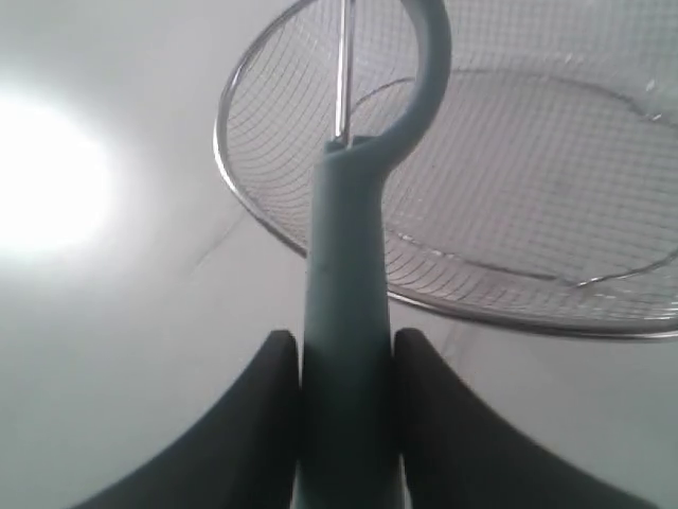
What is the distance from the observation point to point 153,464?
0.07 m

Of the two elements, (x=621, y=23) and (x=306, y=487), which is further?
(x=621, y=23)

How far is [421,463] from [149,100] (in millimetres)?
452

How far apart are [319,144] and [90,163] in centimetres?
22.9

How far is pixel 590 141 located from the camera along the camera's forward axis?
0.29m

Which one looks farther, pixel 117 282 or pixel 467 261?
pixel 117 282

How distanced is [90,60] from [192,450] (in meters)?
0.57

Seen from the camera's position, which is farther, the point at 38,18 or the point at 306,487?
the point at 38,18

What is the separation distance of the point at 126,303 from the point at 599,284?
0.29m

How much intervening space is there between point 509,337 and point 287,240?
117 mm

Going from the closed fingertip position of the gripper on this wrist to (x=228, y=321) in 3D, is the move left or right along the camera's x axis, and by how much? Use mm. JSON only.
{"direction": "left", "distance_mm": 68}

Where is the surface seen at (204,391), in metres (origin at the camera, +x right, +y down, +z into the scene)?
(-0.076, 0.092, 0.302)

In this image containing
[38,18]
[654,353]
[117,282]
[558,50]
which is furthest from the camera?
[38,18]

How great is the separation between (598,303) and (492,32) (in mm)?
182

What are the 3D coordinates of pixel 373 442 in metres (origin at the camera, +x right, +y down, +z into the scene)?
(0.007, 0.038, 0.096)

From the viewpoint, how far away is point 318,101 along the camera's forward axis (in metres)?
0.36

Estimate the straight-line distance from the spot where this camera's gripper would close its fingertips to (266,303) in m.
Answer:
0.20

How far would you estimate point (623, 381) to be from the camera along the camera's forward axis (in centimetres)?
22.7

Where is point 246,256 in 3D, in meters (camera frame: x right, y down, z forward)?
(-0.060, 0.015, 0.341)

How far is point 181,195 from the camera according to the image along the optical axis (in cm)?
39.4

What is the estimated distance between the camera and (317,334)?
108mm

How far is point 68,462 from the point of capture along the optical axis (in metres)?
0.32

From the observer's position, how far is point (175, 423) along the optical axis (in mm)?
299

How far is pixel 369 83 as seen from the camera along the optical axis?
1.183 ft

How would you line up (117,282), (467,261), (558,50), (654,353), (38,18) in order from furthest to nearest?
(38,18) → (117,282) → (558,50) → (467,261) → (654,353)

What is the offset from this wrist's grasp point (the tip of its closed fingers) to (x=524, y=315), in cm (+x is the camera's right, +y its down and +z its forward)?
(7.4, 0.0, 9.1)

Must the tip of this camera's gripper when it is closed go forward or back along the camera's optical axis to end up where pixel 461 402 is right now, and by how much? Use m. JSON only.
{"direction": "back", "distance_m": 0.035}
